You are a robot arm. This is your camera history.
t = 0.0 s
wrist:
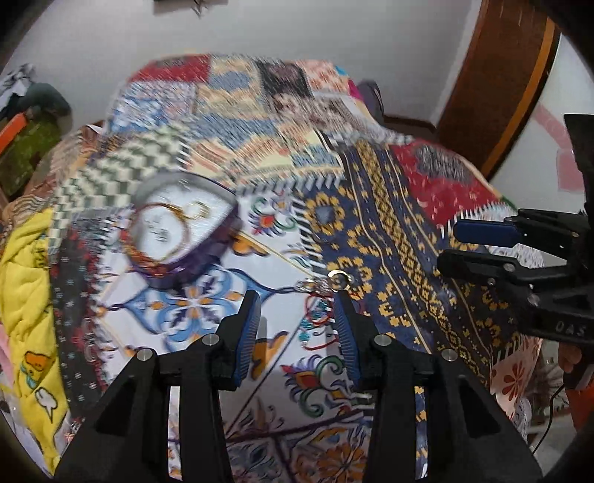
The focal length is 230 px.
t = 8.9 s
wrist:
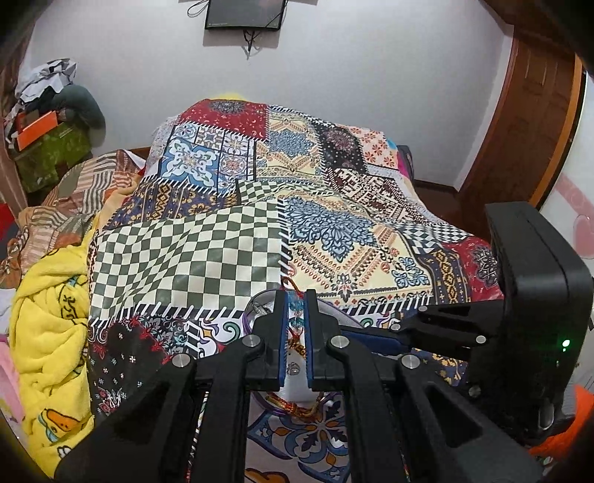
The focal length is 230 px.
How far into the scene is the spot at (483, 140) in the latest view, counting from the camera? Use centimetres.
141.3
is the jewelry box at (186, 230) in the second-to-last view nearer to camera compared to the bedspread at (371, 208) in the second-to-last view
yes
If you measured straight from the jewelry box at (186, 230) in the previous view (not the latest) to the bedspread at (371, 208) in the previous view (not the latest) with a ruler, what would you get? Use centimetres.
18.5
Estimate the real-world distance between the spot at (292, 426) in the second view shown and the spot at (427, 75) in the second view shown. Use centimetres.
184.1
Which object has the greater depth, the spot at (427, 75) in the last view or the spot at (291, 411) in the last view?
spot at (427, 75) in the last view
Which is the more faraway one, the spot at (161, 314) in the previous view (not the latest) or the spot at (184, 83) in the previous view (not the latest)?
spot at (184, 83) in the previous view (not the latest)
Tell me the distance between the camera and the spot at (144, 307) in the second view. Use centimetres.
15.6
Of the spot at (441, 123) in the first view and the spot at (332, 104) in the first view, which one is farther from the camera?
spot at (441, 123) in the first view
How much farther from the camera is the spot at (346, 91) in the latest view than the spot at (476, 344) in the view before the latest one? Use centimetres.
102.8
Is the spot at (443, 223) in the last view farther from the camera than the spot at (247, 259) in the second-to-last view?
yes
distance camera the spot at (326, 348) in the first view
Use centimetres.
14.7
